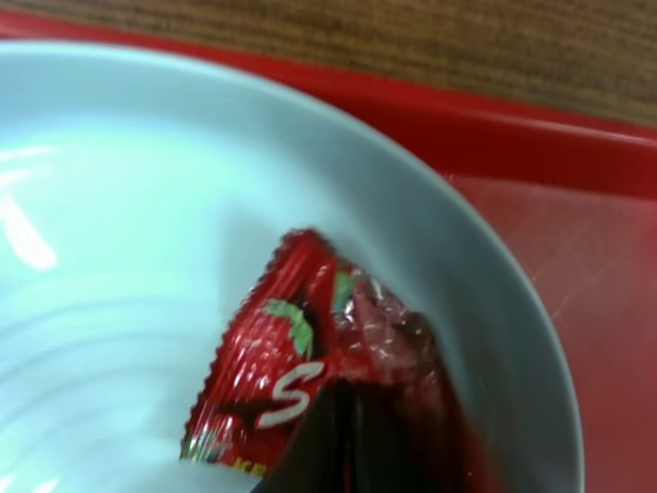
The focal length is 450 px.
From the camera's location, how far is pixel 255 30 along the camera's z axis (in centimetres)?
8.8

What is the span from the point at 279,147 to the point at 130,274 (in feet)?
0.124

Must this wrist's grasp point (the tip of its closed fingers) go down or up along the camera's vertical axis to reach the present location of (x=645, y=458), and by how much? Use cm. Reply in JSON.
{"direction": "down", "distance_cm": 2.9}

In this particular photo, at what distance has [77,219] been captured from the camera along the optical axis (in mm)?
83

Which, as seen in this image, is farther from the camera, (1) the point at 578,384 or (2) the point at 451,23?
(1) the point at 578,384

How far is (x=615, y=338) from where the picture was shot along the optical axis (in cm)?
11.7

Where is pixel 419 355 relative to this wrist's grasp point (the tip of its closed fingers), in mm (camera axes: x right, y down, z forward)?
(16, -10, 1)

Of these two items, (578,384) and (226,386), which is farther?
(578,384)

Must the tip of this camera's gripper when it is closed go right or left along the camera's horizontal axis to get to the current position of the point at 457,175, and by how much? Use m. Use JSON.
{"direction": "right", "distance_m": 0.025}

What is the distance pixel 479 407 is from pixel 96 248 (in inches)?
3.48

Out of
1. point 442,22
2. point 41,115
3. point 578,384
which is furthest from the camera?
point 578,384

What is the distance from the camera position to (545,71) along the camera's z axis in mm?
102

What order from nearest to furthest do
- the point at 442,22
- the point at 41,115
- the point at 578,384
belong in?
the point at 41,115 < the point at 442,22 < the point at 578,384

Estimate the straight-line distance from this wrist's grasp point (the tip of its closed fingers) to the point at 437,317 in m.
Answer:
0.028

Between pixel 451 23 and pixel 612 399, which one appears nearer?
pixel 451 23

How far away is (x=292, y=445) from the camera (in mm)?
66

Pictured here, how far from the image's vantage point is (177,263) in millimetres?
88

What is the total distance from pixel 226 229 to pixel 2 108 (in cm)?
4.0

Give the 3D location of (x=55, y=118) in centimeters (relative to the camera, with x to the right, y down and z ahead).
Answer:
(-4.5, -2.1, 7.5)

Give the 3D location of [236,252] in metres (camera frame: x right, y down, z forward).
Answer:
(-0.018, 0.001, 0.089)

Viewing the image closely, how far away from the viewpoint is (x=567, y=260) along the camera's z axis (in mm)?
109

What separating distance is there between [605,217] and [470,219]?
0.176 feet

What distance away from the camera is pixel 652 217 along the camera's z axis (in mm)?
113

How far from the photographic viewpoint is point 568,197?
10.6cm

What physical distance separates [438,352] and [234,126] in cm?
6.5

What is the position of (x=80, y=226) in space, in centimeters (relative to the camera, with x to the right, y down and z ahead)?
(-4.6, -0.4, 8.3)

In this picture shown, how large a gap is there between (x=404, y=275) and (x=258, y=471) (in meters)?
0.054
